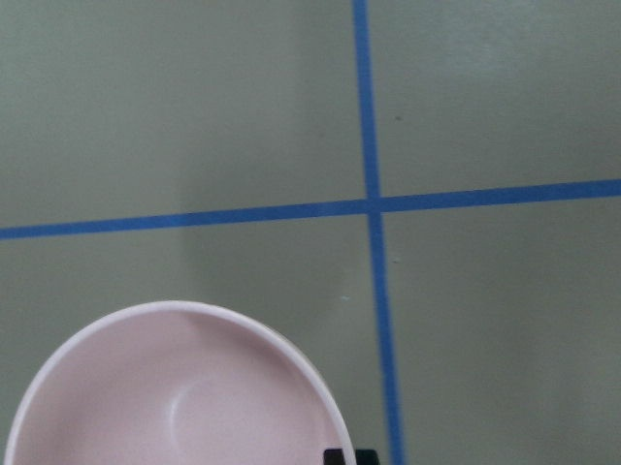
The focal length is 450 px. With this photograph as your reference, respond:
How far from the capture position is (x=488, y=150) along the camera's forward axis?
10.99 inches

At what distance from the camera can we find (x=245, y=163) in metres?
0.321

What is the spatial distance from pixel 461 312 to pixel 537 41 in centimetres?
17.3

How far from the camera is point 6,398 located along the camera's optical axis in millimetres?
359

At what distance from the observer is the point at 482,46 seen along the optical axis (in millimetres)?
281

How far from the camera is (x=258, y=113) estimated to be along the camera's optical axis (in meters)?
0.318

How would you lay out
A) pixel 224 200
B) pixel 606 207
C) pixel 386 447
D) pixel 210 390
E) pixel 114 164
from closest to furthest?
pixel 210 390 < pixel 606 207 < pixel 386 447 < pixel 224 200 < pixel 114 164

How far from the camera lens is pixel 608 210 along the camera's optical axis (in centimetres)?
26.1

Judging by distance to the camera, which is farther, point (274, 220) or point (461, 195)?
point (274, 220)

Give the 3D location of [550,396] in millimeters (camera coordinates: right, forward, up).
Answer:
(144, 268, -100)

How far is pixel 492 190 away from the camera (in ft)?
0.911

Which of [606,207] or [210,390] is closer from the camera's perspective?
[210,390]

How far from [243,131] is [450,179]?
147 millimetres

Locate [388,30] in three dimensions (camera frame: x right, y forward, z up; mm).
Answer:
(51, 296, 133)

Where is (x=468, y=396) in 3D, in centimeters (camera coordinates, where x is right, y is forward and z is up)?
(9.9, 28.0, -10.4)

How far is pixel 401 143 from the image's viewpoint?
29.3 centimetres

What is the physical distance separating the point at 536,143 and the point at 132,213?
0.940 feet

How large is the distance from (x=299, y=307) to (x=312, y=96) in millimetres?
145

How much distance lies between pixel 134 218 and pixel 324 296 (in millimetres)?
154

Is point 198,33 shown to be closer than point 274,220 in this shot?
No

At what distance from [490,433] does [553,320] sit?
8.0 cm

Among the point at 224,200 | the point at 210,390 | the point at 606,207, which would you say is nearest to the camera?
the point at 210,390

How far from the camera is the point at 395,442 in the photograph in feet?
0.951
